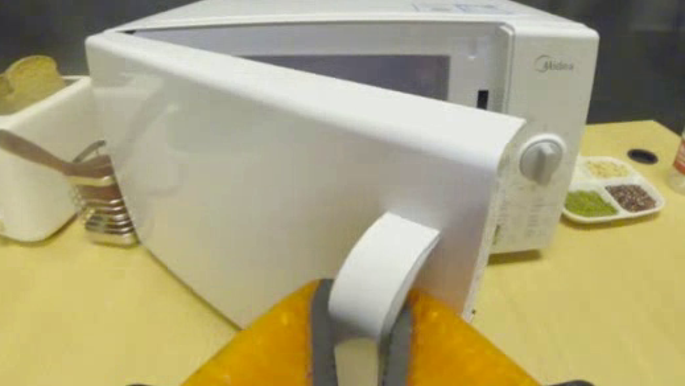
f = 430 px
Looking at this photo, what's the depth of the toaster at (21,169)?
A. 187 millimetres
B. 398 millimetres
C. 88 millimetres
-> B
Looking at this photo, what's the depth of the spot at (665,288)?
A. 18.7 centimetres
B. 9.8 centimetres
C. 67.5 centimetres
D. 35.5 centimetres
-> D
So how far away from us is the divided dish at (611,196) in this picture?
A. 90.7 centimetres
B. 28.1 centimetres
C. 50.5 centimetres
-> C
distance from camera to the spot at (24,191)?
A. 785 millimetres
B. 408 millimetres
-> B
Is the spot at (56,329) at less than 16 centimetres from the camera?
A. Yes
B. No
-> B
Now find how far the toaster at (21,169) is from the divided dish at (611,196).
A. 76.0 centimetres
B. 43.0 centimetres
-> A
